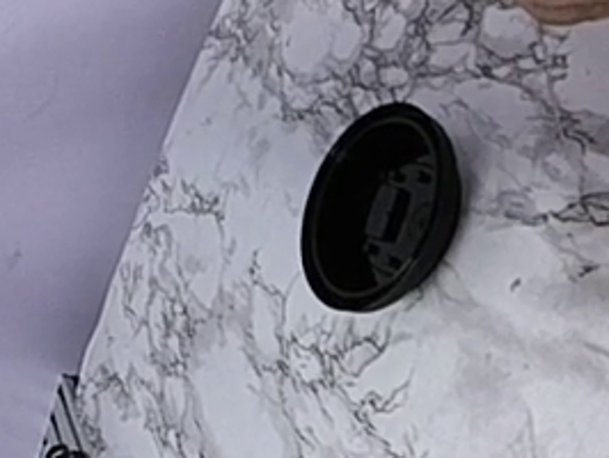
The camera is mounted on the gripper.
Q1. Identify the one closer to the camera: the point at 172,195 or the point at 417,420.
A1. point at 417,420

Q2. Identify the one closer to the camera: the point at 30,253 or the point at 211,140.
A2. point at 211,140

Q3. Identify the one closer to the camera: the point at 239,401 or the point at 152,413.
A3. point at 239,401

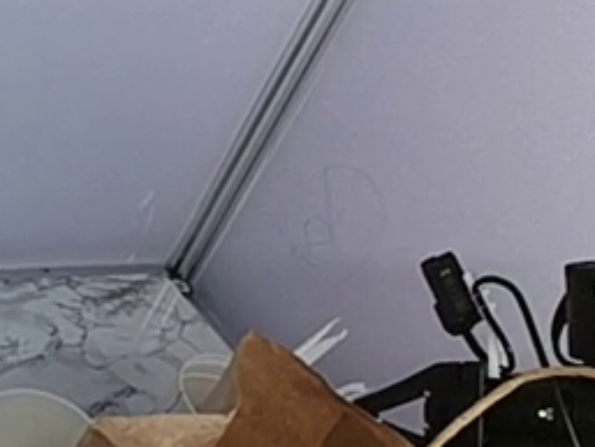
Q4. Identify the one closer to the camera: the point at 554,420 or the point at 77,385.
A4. point at 554,420

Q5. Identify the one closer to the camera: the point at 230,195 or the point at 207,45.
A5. point at 207,45

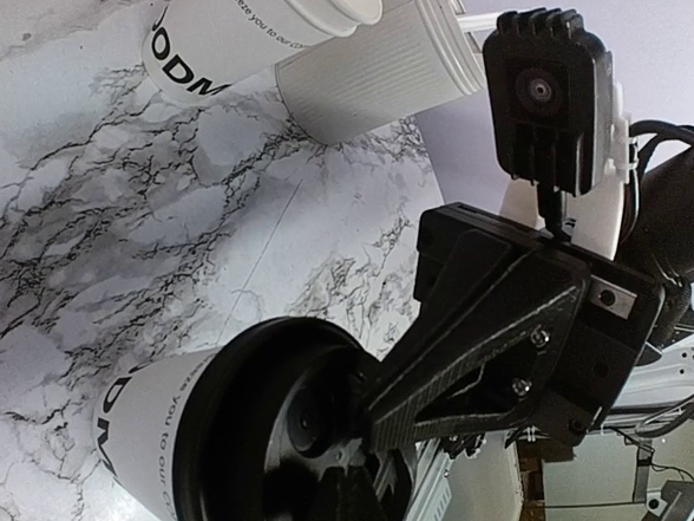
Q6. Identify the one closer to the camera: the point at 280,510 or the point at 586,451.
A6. point at 280,510

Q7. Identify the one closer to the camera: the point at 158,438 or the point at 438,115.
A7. point at 158,438

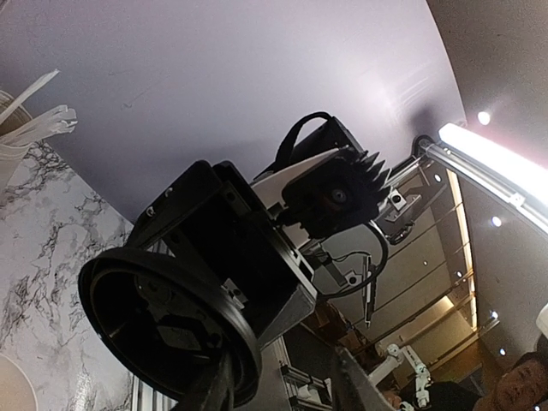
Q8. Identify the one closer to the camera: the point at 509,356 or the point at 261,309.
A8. point at 261,309

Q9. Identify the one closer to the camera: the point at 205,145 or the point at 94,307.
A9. point at 94,307

